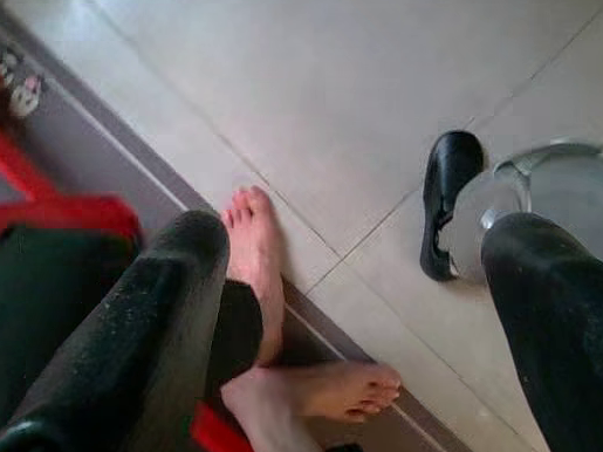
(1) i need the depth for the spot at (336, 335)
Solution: 66.9 centimeters
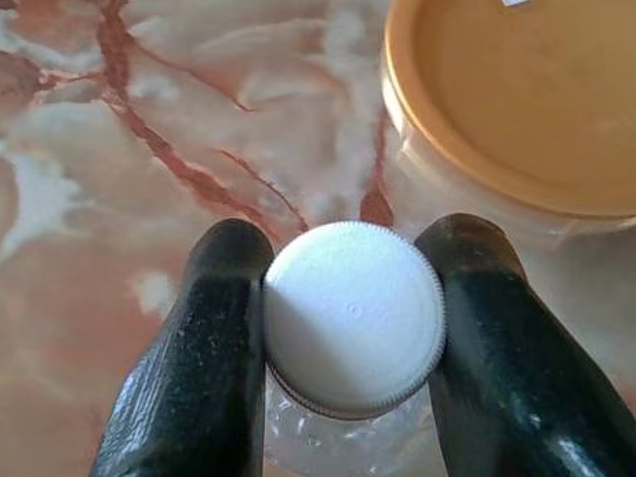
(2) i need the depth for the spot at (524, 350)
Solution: 6.7 centimeters
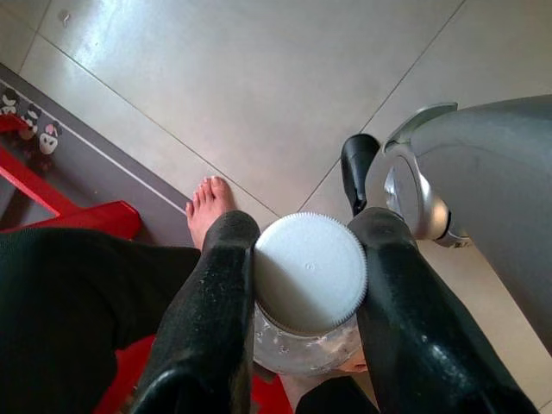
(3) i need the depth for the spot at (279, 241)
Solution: 7.9 centimeters
